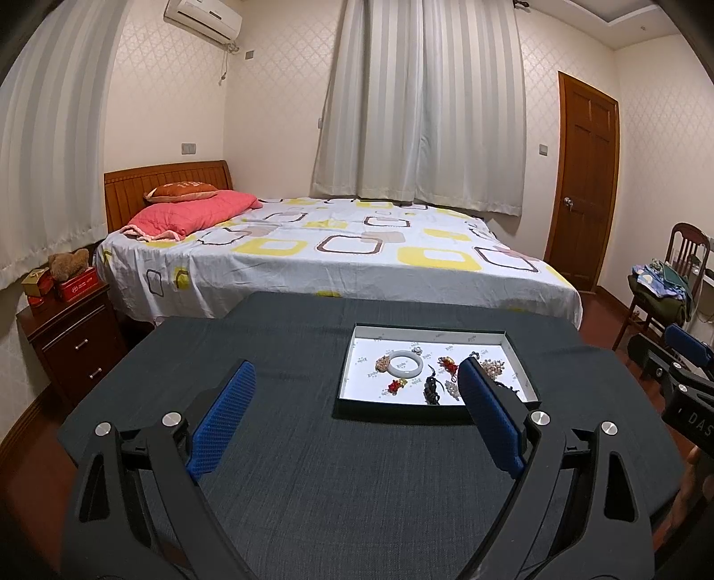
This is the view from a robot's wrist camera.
Tell me the distance from the camera to the black pendant located at (x=431, y=389).
A. 19.6 centimeters B. 188.7 centimeters C. 88.7 centimeters D. 41.7 centimeters
Answer: D
Between the red charm located at (x=396, y=385) and the white floor located at (x=364, y=378), how far is it?
A. 5.6 centimeters B. 3.7 centimeters
Answer: A
What distance separates the bed located at (x=339, y=250) from the camera?
A. 90.2 centimeters B. 152.6 centimeters
Answer: A
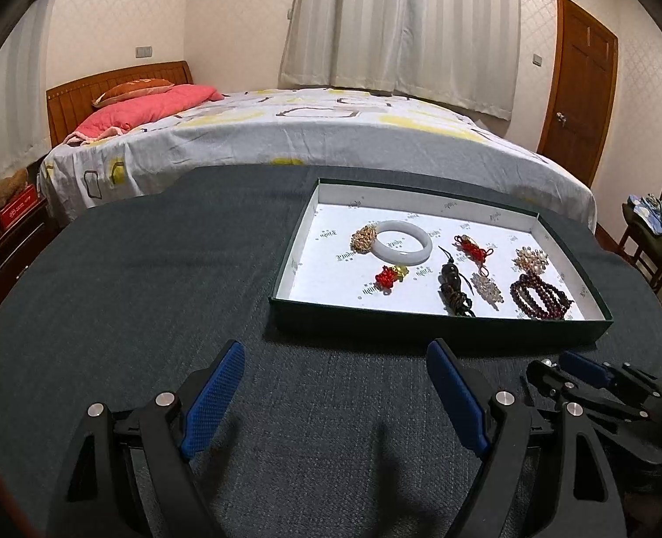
Tell me the distance from the camera to the dark cloth located at (x=139, y=274).
A. 23.0 centimeters B. 11.4 centimeters
Answer: A
Between the bed located at (x=292, y=134) and pixel (x=173, y=238), how far is it?
A. 119.3 centimeters B. 37.0 centimeters C. 214.3 centimeters D. 66.4 centimeters
Answer: B
What distance separates the dark green tray located at (x=437, y=325) from the camera?
A. 16.8 centimeters B. 28.4 centimeters C. 48.1 centimeters
Answer: A
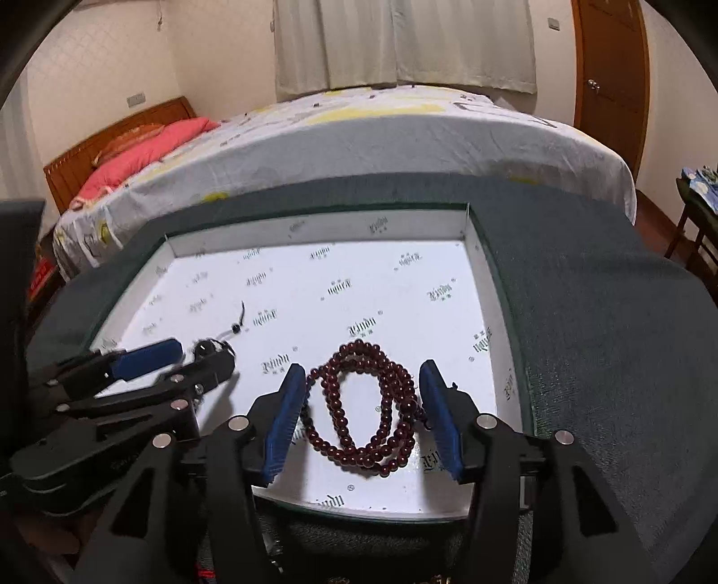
Tell me the distance from the camera to the green cloth located at (x=583, y=287).
A. 49.2 centimeters B. 16.9 centimeters C. 28.9 centimeters D. 9.9 centimeters
Answer: B
Between the green cloth located at (x=583, y=287) and the shallow white box located at (x=314, y=231), how far is it?
A. 5.2 centimeters B. 23.7 centimeters C. 11.1 centimeters
Answer: B
What distance separates the shallow white box located at (x=314, y=231) from the camera?
A. 73.7 centimeters B. 34.7 centimeters C. 23.8 centimeters D. 50.5 centimeters
Answer: C
